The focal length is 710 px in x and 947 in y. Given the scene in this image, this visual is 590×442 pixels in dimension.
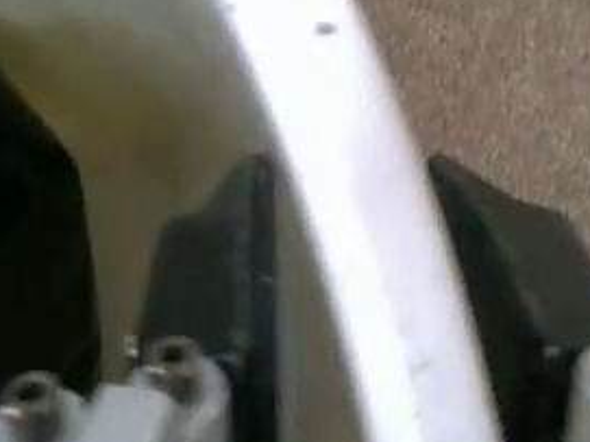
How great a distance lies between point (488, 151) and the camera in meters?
0.32

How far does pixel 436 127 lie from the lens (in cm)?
32.3

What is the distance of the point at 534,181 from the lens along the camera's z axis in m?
0.32

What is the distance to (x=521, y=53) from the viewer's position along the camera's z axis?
321 millimetres

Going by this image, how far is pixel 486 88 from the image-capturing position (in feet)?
1.06

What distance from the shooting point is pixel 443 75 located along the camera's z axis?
0.33 meters
